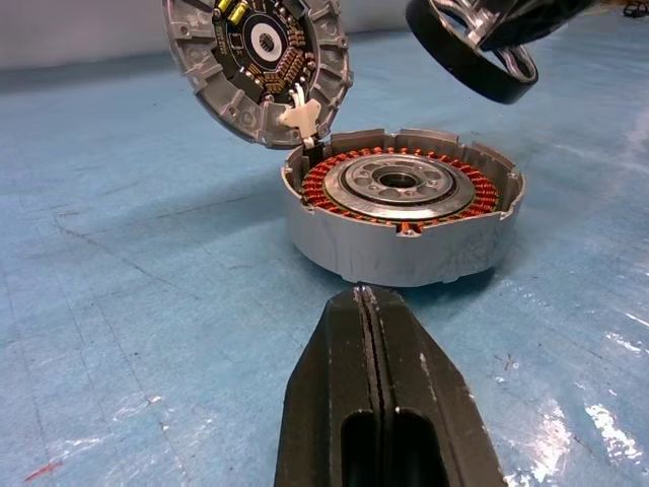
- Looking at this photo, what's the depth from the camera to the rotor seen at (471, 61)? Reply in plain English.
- It's 17.8 centimeters away.
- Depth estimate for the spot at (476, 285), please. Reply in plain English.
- Close to 15.4 centimeters.
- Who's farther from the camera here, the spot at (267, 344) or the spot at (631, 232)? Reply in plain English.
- The spot at (631, 232), I'd say.
